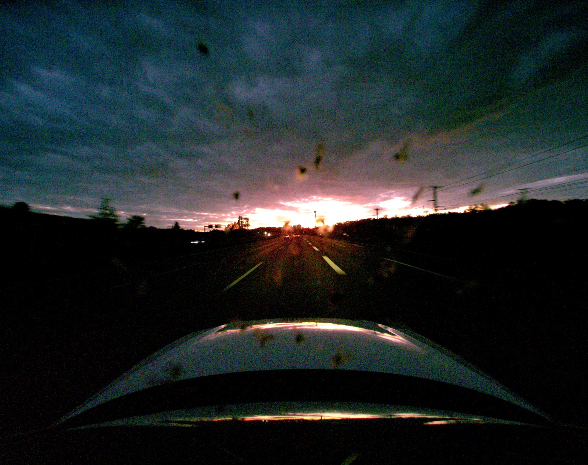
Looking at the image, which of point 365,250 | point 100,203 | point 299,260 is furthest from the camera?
point 100,203

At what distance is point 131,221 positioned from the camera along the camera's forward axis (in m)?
52.8

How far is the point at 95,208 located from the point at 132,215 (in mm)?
9206

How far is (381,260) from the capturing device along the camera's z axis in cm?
1244

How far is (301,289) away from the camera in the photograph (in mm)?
6335

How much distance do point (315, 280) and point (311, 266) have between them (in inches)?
127

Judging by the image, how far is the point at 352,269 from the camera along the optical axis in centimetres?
961

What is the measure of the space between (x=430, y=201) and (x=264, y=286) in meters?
54.9

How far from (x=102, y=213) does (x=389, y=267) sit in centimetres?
5333

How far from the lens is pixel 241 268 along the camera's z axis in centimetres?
1077

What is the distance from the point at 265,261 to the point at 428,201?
164 ft

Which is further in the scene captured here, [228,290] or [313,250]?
[313,250]

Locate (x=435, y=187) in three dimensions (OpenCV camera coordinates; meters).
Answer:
(31.98, -10.07, 50.36)

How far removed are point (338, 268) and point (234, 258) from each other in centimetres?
833

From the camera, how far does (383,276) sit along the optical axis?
8006mm

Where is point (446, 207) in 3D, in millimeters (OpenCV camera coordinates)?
(34038, -5497, 49871)

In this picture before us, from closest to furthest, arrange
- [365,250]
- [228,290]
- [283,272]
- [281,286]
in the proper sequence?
[228,290] → [281,286] → [283,272] → [365,250]

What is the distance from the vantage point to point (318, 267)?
10.5 m

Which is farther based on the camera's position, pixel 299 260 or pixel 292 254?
pixel 292 254

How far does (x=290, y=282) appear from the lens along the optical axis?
7.23 metres

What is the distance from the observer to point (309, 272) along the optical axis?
360 inches

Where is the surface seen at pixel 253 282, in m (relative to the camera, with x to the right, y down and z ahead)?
(-1.32, 1.60, 7.34)

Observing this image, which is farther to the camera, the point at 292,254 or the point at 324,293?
the point at 292,254
